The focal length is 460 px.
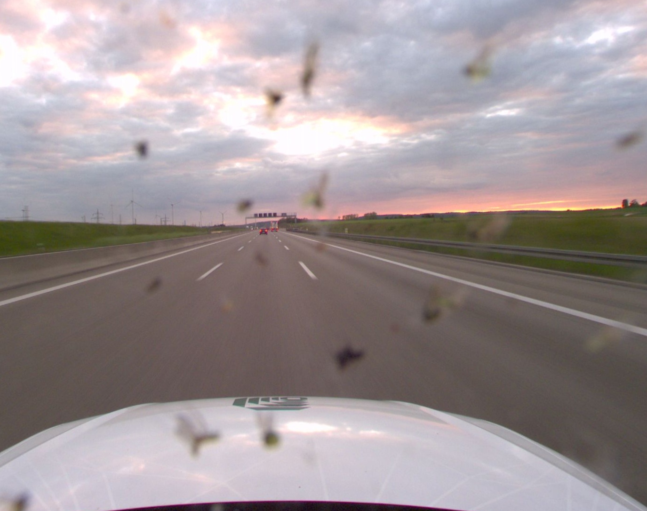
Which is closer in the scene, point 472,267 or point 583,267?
point 583,267

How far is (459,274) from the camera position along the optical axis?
1447 centimetres

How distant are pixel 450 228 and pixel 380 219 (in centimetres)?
2232

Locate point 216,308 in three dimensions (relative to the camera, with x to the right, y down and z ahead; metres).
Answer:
(-2.06, 0.98, 8.44)

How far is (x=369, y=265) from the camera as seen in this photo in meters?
17.6

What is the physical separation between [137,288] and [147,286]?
0.46m

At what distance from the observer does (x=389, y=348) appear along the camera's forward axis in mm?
5810

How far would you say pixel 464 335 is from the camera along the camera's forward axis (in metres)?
6.55

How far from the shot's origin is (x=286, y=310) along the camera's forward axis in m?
8.24

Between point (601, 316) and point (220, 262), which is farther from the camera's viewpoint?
point (220, 262)

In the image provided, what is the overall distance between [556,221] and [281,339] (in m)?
17.7

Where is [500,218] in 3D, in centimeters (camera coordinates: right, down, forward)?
(937, -207, 2633)

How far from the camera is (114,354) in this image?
5.30 metres

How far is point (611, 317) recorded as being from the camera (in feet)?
26.2

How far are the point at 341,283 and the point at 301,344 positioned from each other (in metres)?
6.39

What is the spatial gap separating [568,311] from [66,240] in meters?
66.0

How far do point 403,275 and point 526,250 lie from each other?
5103 mm

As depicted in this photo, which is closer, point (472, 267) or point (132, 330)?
point (132, 330)

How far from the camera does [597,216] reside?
63.0ft

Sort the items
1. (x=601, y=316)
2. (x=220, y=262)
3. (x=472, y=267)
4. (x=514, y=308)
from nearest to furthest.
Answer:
(x=601, y=316) < (x=514, y=308) < (x=472, y=267) < (x=220, y=262)

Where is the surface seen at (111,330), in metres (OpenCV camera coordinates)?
(-3.21, 1.11, 6.55)

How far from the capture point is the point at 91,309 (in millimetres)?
8267

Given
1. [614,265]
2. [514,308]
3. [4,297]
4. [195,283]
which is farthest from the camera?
[614,265]
